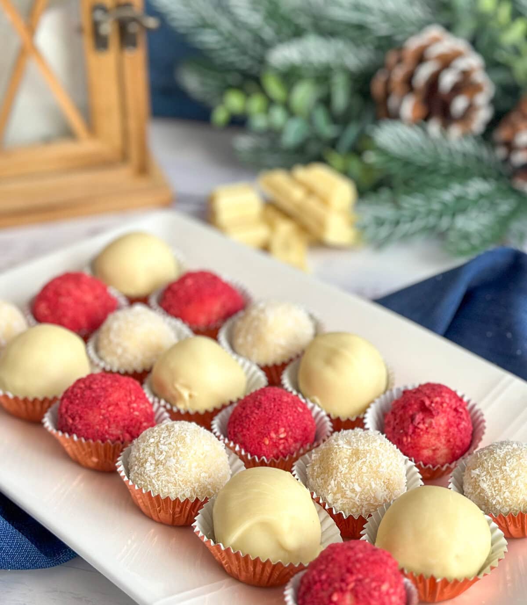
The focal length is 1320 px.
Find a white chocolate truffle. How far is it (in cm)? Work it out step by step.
Position in the image: (435, 534)
Opposite edges: (382, 518), (490, 549)
Apparent span = √((490 − 382)² + (549 − 518)²) = 112 px
Real span ≈ 3.2 cm
Depth = focal length × real span / apparent span = 1320 × 3.2 / 112 = 37.7 cm
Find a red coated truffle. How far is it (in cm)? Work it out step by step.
Position in the image: (105, 408)
Opposite edges: (59, 407), (153, 411)
Apparent span = √((153 − 59)² + (411 − 407)²) = 94 px
Real span ≈ 3.1 cm
Depth = focal length × real span / apparent span = 1320 × 3.1 / 94 = 43.5 cm
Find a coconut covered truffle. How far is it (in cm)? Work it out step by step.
Position in the image: (179, 461)
Opposite edges: (131, 454), (230, 469)
Apparent span = √((230 − 131)² + (469 − 454)²) = 100 px
Real span ≈ 3.1 cm
Depth = focal length × real span / apparent span = 1320 × 3.1 / 100 = 40.9 cm
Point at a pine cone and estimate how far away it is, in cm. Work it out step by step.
Position in the image: (435, 83)
Opposite edges: (379, 70), (490, 100)
Apparent span = √((490 − 379)² + (100 − 70)²) = 115 px
Real span ≈ 5.2 cm
Depth = focal length × real span / apparent span = 1320 × 5.2 / 115 = 59.7 cm
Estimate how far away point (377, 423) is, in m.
0.447
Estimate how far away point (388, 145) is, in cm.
59.1
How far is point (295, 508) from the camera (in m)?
0.387
